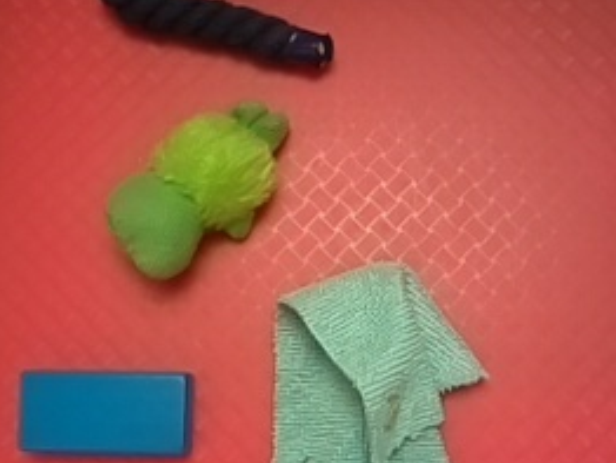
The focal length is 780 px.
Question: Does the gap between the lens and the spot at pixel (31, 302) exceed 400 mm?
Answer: no

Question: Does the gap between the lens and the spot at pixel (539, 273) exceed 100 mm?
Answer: yes

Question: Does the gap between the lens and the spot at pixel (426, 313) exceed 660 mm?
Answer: no

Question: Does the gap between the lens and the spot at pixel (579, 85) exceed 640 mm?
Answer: no

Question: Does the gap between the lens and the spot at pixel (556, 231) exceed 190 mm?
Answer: yes

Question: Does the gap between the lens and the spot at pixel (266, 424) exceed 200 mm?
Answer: yes

